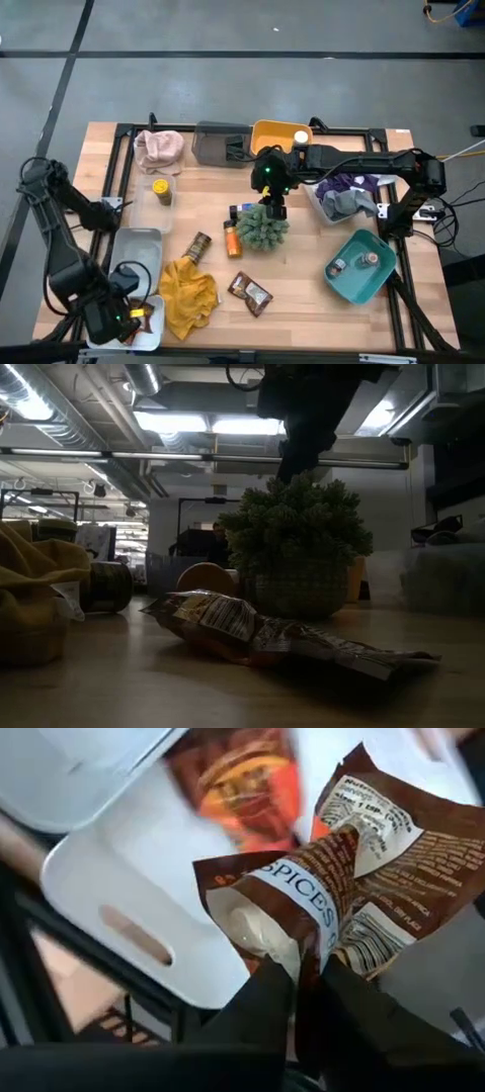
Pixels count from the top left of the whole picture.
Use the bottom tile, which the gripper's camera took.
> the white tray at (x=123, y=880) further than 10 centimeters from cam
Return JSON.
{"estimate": true}
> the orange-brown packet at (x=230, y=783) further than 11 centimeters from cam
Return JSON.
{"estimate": true}
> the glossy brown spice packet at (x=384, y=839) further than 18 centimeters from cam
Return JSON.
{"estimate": false}
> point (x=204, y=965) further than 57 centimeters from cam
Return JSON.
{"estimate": false}
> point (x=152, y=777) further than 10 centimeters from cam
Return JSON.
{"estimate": true}
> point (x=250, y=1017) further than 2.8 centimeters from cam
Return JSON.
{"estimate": true}
